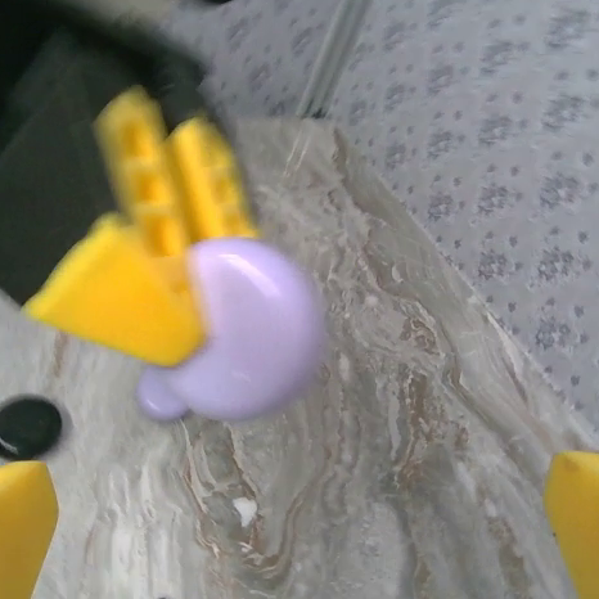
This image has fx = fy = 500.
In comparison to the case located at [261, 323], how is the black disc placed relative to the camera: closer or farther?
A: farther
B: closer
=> A
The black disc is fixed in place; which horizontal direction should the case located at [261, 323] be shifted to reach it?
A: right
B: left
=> B
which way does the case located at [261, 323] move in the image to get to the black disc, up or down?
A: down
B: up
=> A
